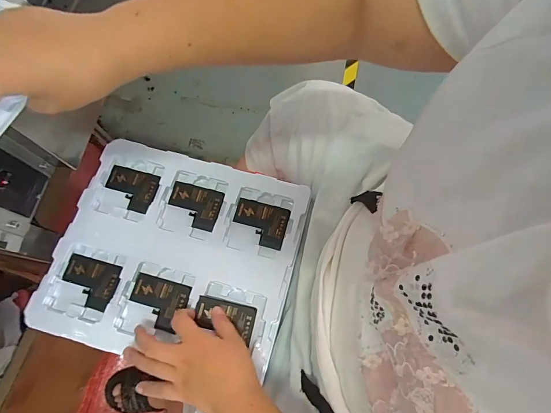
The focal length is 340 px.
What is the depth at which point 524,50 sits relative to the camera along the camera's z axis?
15.4 cm

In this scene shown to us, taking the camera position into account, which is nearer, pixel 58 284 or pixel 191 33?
pixel 191 33

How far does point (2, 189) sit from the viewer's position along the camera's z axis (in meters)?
0.398

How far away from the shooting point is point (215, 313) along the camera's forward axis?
431 millimetres

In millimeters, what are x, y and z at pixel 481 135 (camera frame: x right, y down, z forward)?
(113, -39, 183)

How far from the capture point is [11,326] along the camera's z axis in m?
0.690

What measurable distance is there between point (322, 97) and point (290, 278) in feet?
1.010

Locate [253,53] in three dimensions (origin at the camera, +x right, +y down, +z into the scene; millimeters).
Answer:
(-18, -122, 268)

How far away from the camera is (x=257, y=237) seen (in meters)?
0.483

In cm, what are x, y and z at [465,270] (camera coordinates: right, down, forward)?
(9.6, 3.2, 17.1)

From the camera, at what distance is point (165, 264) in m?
0.473

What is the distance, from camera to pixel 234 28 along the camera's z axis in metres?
0.247

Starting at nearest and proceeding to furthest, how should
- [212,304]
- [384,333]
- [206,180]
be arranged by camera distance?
[384,333] < [212,304] < [206,180]

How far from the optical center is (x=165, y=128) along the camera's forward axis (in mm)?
1187

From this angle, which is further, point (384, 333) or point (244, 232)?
point (244, 232)

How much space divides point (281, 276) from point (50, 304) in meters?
0.302

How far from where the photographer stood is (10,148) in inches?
15.81

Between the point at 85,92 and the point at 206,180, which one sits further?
the point at 206,180

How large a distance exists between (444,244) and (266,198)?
318 millimetres

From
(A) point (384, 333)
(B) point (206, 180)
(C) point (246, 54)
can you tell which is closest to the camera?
(A) point (384, 333)

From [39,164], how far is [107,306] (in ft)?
0.670

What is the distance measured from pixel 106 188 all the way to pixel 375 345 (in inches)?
16.84

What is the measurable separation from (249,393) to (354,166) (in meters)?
0.305
